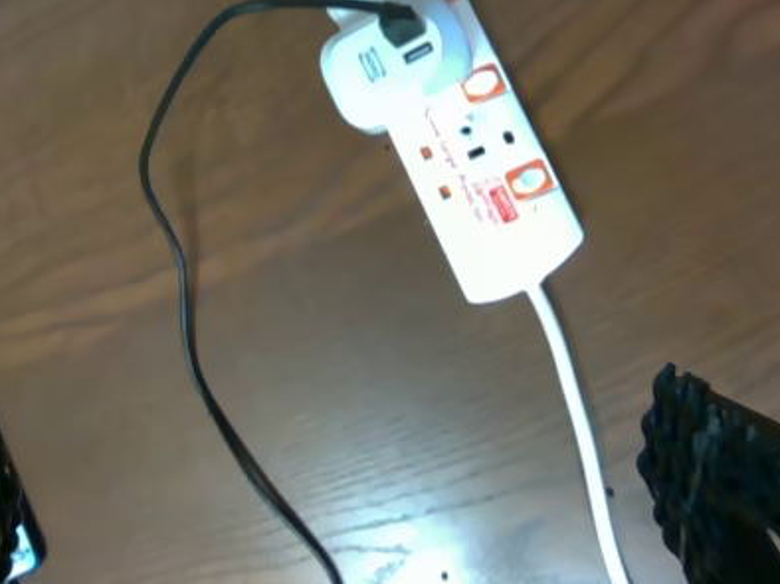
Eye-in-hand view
up or down, gripper frame, gripper line to the white adapter, how far
up by 1.2 cm

From the fingertips, how far forward (along the gripper axis) is the white adapter?
~23.3 cm

For alignment with the red-rimmed switch, is a left correction of the hand required? Return a boolean.
false

The white adapter is to the right of the end effector, true? Return a boolean.
true

How deep is the red-rimmed switch relative to the fingertips, in the gripper's pointing direction?
~22.6 cm

